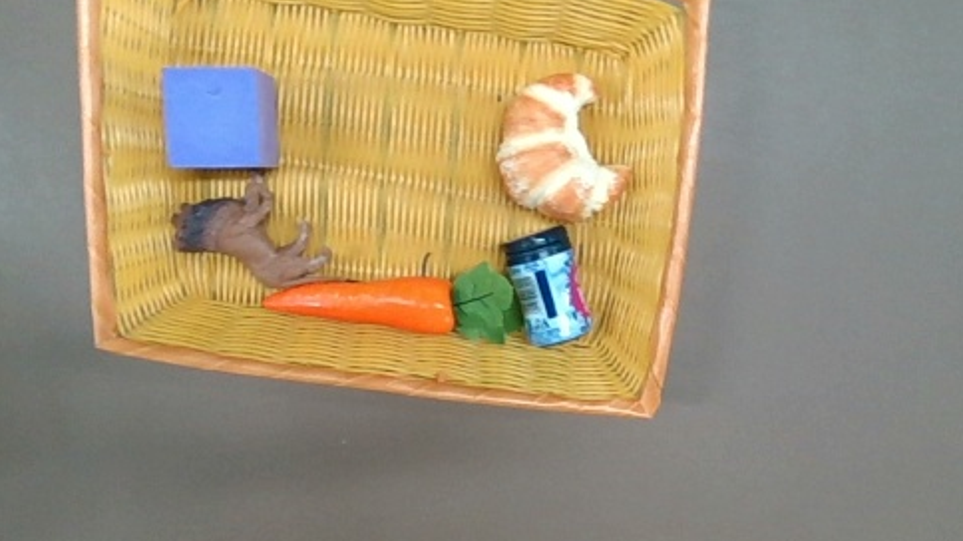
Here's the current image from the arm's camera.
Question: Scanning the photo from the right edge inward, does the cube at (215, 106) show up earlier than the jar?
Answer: No.

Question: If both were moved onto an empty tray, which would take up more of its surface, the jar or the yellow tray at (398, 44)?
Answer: The yellow tray.

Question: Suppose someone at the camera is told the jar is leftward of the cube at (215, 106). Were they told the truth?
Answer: No.

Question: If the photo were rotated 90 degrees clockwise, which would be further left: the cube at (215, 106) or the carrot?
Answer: The carrot.

